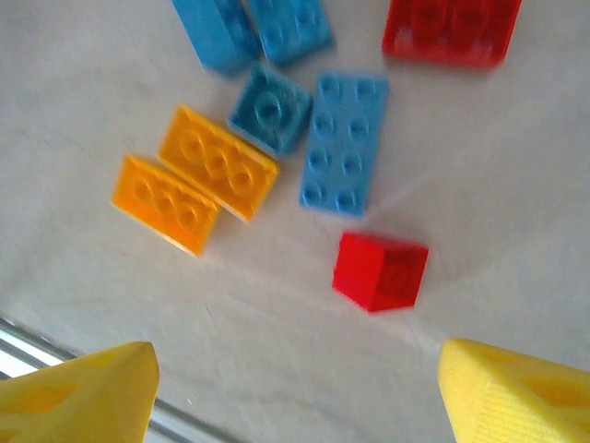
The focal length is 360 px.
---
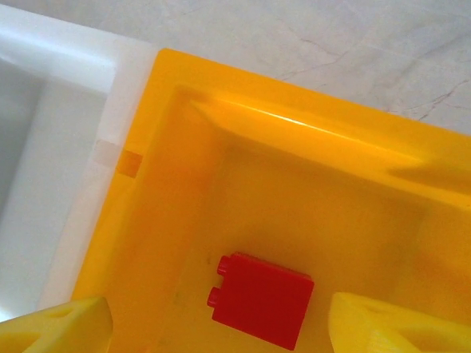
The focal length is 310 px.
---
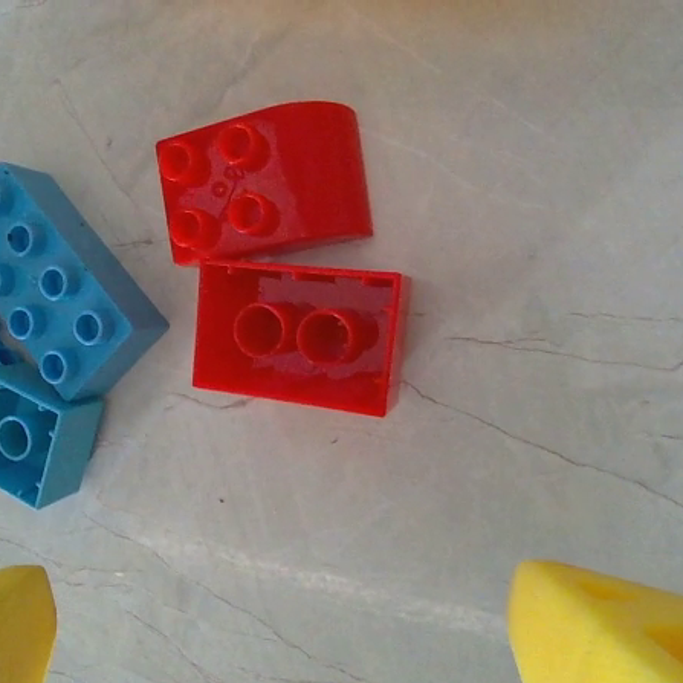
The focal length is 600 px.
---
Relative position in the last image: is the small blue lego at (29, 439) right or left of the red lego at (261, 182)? left
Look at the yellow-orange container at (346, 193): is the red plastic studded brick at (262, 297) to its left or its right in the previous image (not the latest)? left
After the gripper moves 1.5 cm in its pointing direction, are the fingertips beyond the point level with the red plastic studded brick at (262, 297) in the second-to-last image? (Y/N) N
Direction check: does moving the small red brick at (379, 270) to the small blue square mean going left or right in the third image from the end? left
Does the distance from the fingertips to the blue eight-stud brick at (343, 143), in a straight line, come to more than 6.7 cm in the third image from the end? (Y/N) Y
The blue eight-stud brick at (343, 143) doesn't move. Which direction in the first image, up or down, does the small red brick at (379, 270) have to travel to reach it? up
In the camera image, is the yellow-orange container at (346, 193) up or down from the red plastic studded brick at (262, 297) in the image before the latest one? up
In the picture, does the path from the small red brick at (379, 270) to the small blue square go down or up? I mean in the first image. up
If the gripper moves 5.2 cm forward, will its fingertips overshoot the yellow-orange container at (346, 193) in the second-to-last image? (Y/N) N
